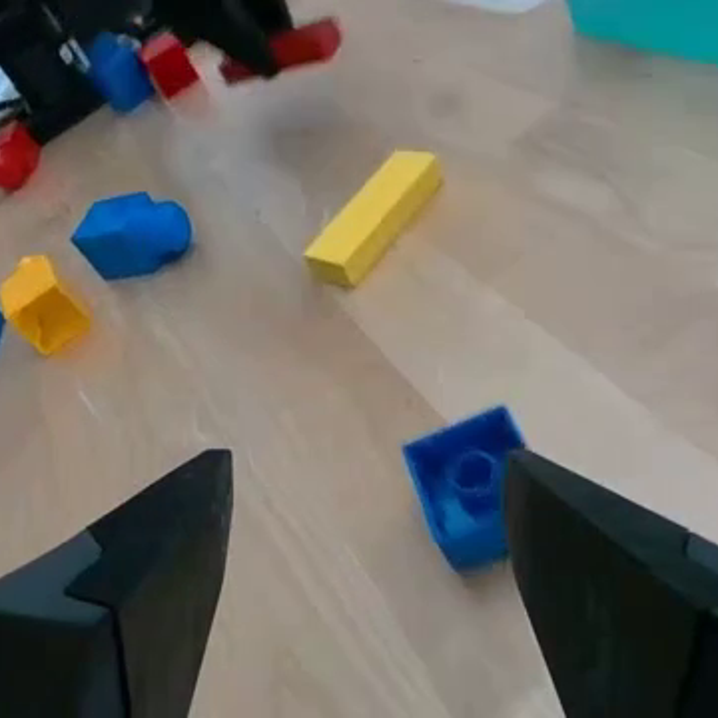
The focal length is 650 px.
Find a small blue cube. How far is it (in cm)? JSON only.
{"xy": [465, 485], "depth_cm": 17.7}
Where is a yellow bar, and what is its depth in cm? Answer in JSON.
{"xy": [373, 216], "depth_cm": 27.5}
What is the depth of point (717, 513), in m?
0.162
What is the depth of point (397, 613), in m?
0.180
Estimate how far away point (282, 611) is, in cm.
19.4
